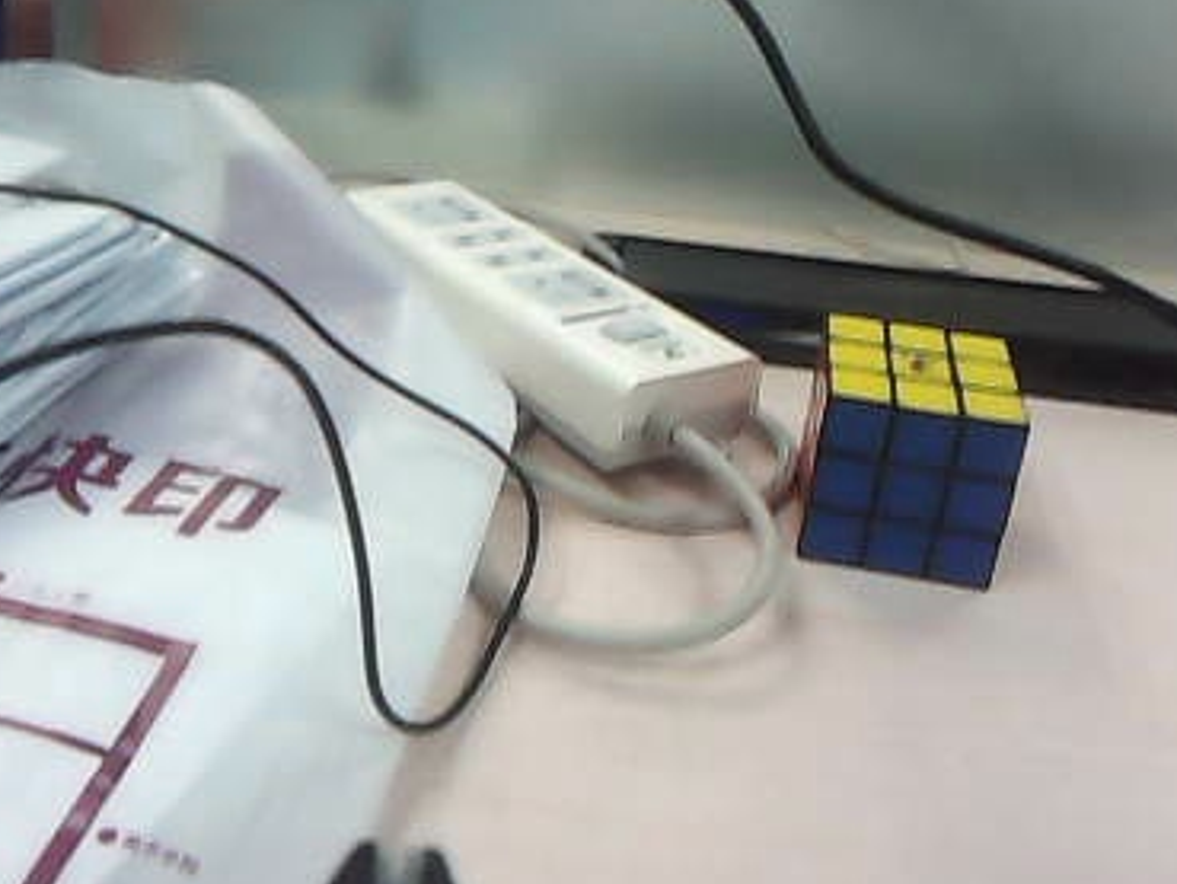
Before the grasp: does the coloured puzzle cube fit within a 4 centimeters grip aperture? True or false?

False.

